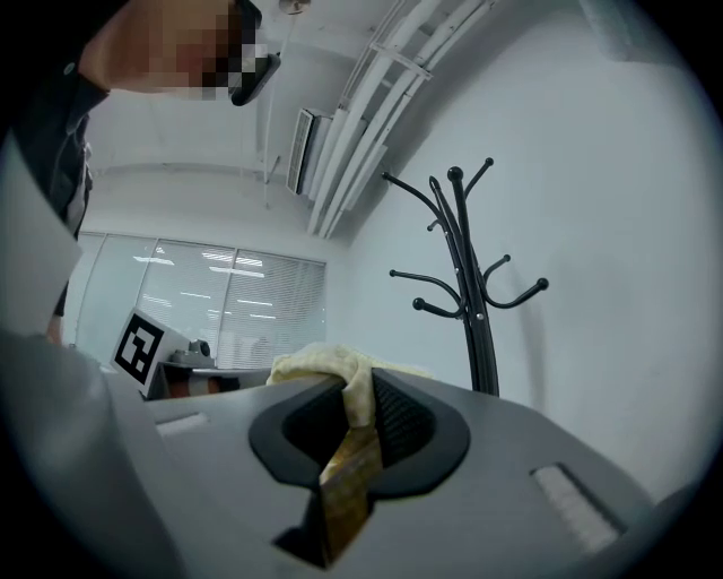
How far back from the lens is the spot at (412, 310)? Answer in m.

1.016 m from the camera.

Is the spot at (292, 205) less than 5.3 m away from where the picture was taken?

yes

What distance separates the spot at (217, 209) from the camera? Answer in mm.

Close to 1693 mm.

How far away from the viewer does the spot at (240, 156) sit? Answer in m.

Its depth is about 1.624 m.

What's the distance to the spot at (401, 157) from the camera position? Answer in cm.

Roughly 130.4 cm.

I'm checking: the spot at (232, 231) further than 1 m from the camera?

yes

